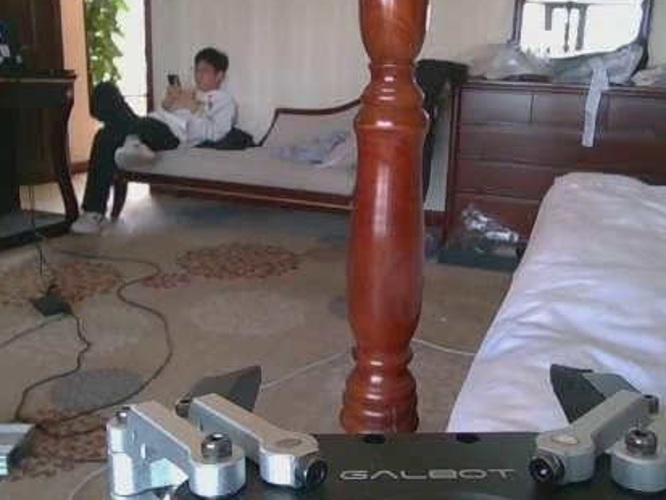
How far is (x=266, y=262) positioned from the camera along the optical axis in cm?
301.3

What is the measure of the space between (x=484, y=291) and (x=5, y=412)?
1.812 m

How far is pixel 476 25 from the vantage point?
3506 millimetres

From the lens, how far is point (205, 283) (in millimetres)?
2679

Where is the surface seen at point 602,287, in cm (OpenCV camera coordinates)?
(33.7, 4.7, 77.5)

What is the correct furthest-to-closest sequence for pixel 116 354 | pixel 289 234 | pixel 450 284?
1. pixel 289 234
2. pixel 450 284
3. pixel 116 354

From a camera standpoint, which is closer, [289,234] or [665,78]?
[665,78]

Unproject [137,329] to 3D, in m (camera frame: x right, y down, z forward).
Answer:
(-0.656, 0.269, 2.200)

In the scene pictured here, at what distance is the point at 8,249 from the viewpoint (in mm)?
3016

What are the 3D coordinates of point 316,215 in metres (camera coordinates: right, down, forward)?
(-0.093, -0.214, 3.918)

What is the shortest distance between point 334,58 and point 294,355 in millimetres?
2347

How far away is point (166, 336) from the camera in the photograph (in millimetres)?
2164

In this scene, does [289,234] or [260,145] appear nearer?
[289,234]

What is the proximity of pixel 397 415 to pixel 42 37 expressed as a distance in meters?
4.564

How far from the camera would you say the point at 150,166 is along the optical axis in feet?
11.735

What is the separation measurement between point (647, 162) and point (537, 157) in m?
0.511

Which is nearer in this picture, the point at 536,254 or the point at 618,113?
the point at 536,254

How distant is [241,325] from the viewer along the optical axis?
2278 mm

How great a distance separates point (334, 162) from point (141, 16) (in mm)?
2240

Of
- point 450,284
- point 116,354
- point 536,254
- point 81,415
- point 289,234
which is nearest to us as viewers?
point 536,254

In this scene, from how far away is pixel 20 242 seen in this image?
309.3 centimetres

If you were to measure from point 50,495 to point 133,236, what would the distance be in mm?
2078

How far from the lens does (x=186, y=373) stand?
191.2 centimetres
